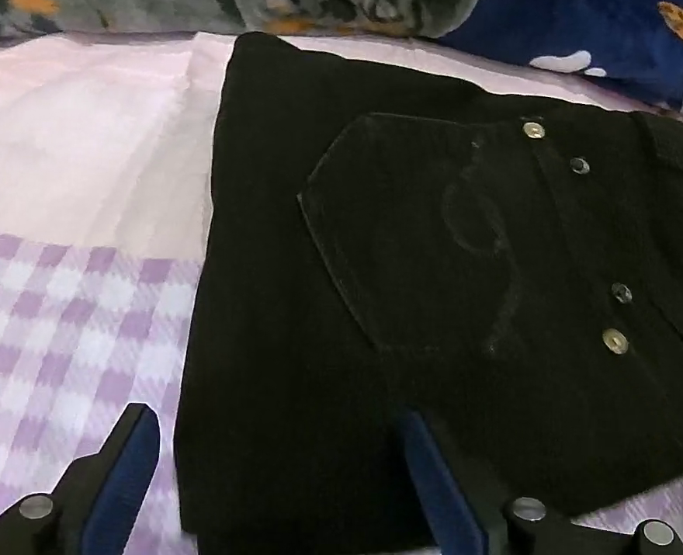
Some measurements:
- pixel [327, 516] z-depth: 127 mm
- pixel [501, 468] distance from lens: 139 mm
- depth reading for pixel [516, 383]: 155 mm
